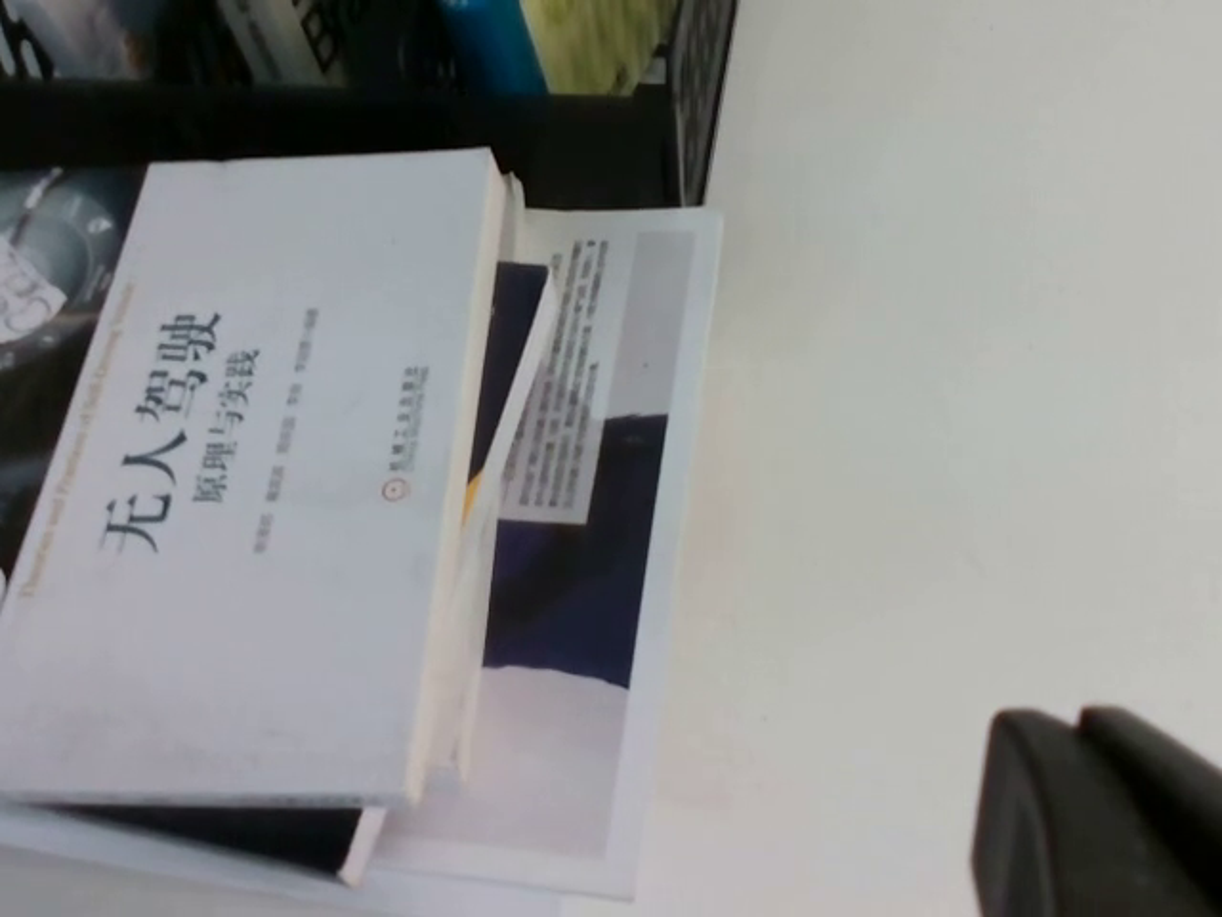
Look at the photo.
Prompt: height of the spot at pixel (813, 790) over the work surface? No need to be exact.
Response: Its height is 0 mm.

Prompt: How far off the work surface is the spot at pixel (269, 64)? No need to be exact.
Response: It's 69 mm up.

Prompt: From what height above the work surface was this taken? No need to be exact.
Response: The camera is at 332 mm.

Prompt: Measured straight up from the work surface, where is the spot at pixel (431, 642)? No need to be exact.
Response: It's 90 mm up.

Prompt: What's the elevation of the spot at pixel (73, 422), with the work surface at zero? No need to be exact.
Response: It's 90 mm up.

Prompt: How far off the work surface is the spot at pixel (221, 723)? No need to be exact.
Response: It's 90 mm up.

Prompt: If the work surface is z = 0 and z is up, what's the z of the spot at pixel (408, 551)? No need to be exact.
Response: Its height is 91 mm.

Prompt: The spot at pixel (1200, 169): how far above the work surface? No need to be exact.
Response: It's 0 mm up.

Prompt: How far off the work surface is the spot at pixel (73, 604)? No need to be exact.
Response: Its height is 90 mm.

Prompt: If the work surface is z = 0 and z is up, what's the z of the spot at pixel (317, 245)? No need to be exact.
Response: Its height is 90 mm.

